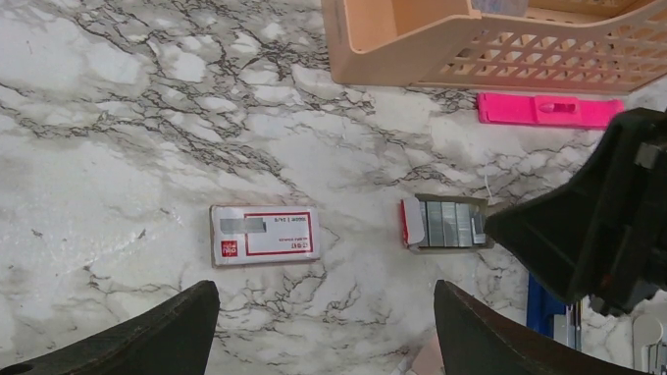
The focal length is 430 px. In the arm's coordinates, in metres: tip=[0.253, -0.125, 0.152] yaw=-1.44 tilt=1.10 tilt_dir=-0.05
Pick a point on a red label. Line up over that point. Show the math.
Red label: pixel (230, 248)
Spot straight below the gripper: (262, 305)
Gap right in the image ≈ -0.024 m
Gap up in the image ≈ 0.033 m
Image right, in the arm's axes = (cos(yaw), sin(yaw)) = (cos(-1.44), sin(-1.44)) = (0.130, -0.991)
Image up, in the arm's axes = (-sin(yaw), cos(yaw)) = (0.991, 0.130)
Move = gap right * image right + gap up * image up = -0.024 * (0.130, -0.991) + 0.033 * (0.991, 0.130) = (0.030, 0.028) m
New position = tip + move = (0.253, -0.125) + (0.030, 0.028) = (0.283, -0.097) m
Length of the move = sqrt(0.030^2 + 0.028^2) = 0.041 m
Lined up before moving (within 0.02 m)? 0.041 >= 0.02, so no
